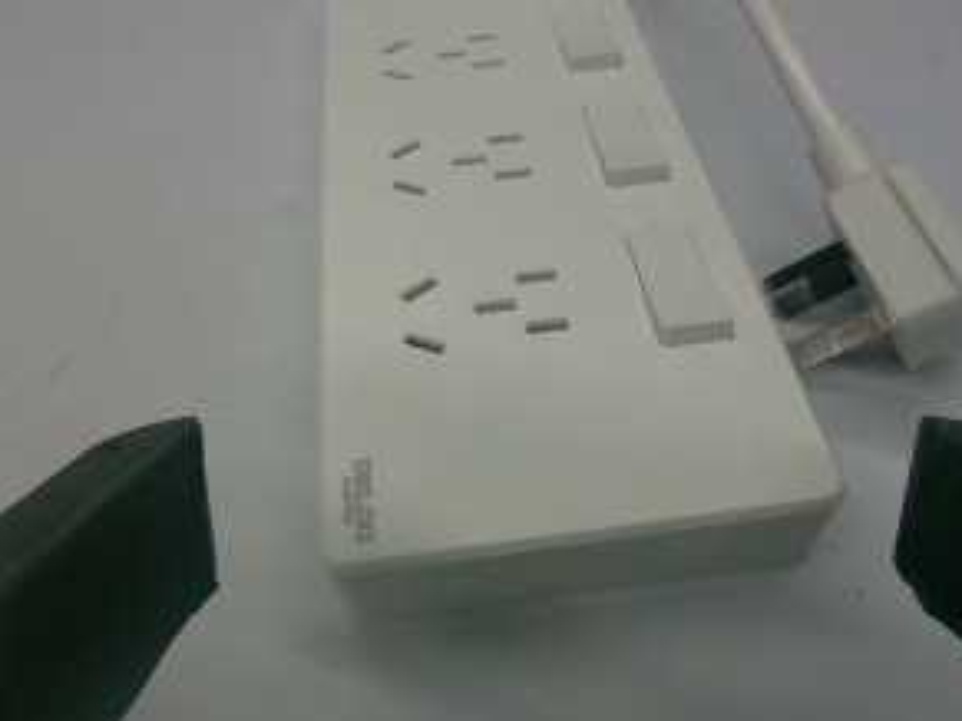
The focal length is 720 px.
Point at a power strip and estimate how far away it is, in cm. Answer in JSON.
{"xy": [576, 444], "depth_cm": 12.3}
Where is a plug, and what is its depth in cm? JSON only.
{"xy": [900, 256], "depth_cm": 13.3}
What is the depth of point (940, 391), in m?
0.153
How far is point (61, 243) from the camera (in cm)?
19.2
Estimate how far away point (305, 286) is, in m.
0.179
